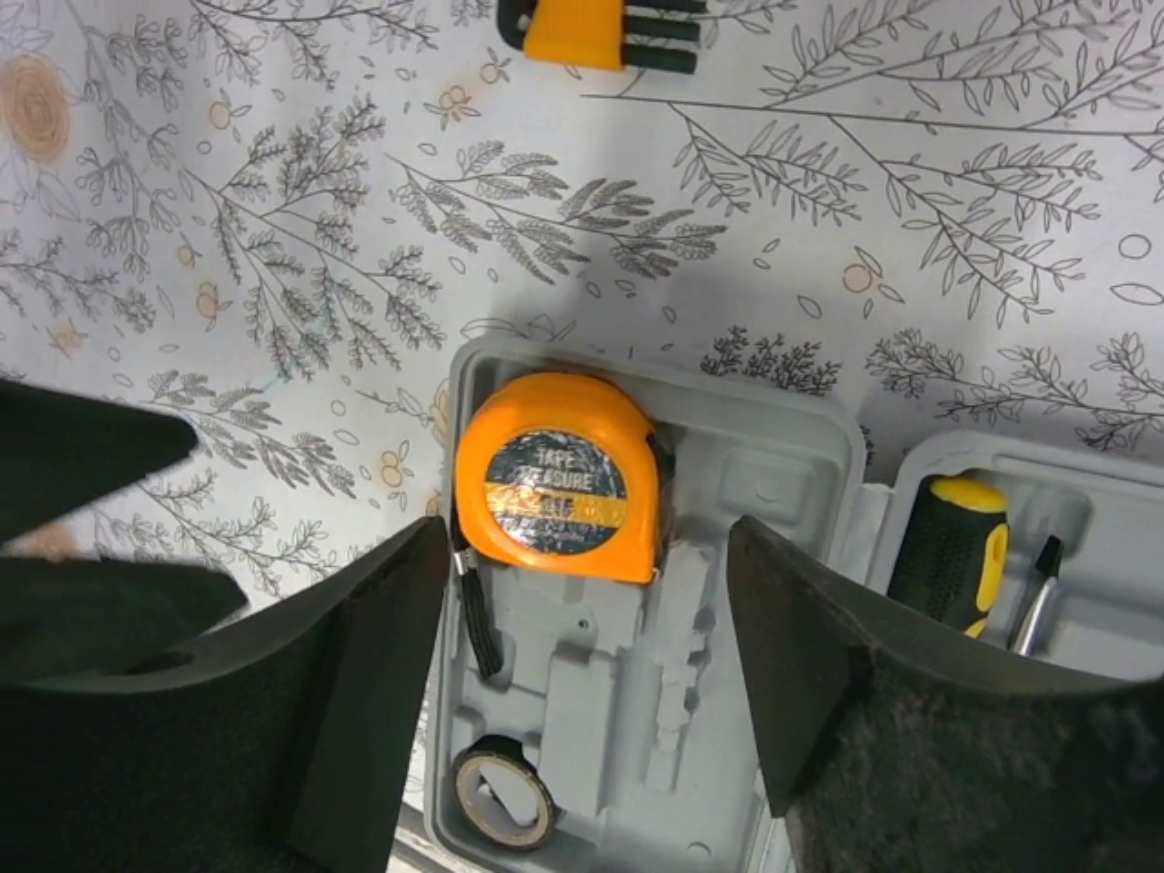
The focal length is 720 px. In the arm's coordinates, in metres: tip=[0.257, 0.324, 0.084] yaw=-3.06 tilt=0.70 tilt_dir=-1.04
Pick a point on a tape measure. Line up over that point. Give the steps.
Tape measure: pixel (564, 464)
Where the gripper would land: (650, 471)
Gap right in the image ≈ -0.022 m
Gap up in the image ≈ 0.002 m
Image right, in the arm's axes = (cos(yaw), sin(yaw)) = (cos(-3.06), sin(-3.06)) = (-0.997, -0.082)
Image up, in the arm's axes = (-sin(yaw), cos(yaw)) = (0.082, -0.997)
Move = gap right × image right + gap up × image up = -0.022 × (-0.997, -0.082) + 0.002 × (0.082, -0.997) = (0.022, 0.000) m
New position = tip + move = (0.257, 0.324) + (0.022, 0.000) = (0.279, 0.324) m
Length of the move = √(0.022² + 0.000²) = 0.022 m
Lined up already (within 0.02 m)? 0.022 ≥ 0.02, so no
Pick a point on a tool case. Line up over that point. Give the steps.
Tool case: pixel (615, 699)
Where the gripper would land: (650, 471)
Gap right in the image ≈ -0.015 m
Gap up in the image ≈ -0.084 m
Image right, in the arm's axes = (cos(yaw), sin(yaw)) = (cos(-3.06), sin(-3.06)) = (-0.997, -0.082)
Image up, in the arm's axes = (-sin(yaw), cos(yaw)) = (0.082, -0.997)
Move = gap right × image right + gap up × image up = -0.015 × (-0.997, -0.082) + (-0.084) × (0.082, -0.997) = (0.008, 0.085) m
New position = tip + move = (0.257, 0.324) + (0.008, 0.085) = (0.265, 0.409) m
Length of the move = √(0.008² + 0.085²) = 0.085 m
Lined up already (within 0.02 m)? 0.085 ≥ 0.02, so no
